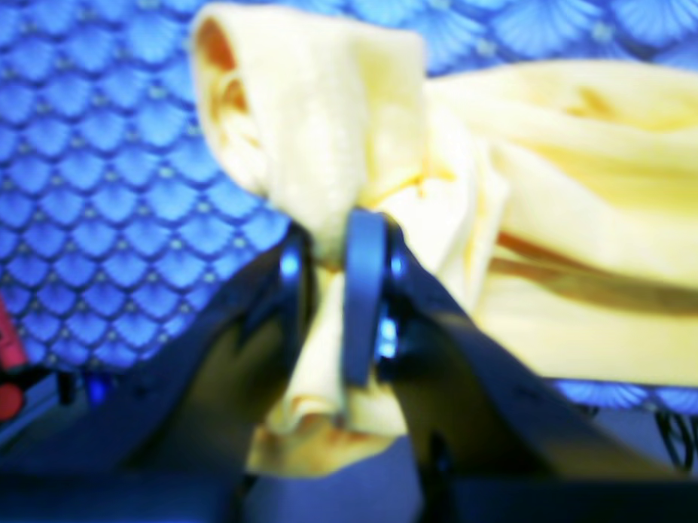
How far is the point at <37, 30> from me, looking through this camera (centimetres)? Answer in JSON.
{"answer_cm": 21.1}

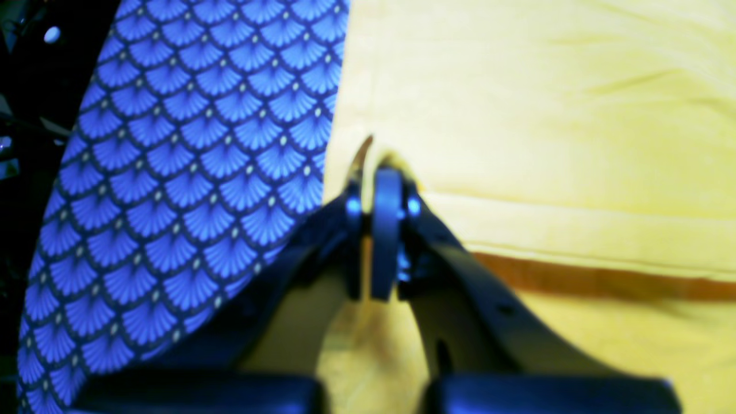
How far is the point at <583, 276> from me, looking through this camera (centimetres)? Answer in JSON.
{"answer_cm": 15.3}

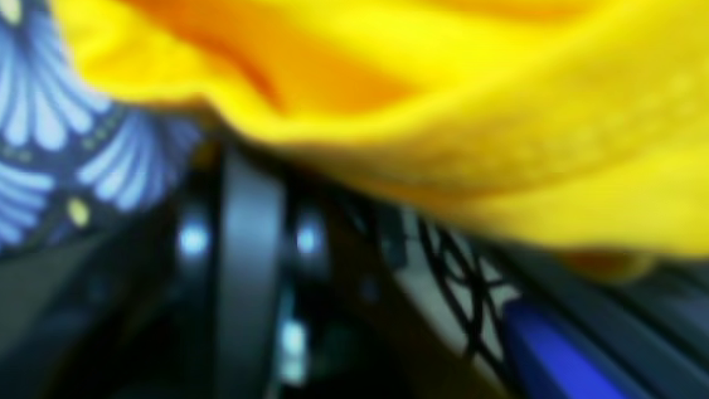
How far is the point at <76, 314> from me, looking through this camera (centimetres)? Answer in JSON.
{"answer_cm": 7.7}

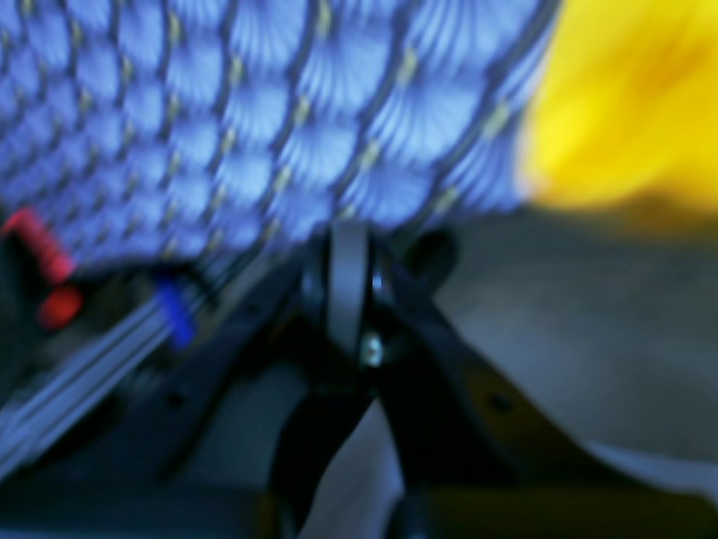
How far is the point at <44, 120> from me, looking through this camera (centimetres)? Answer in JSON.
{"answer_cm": 20.3}

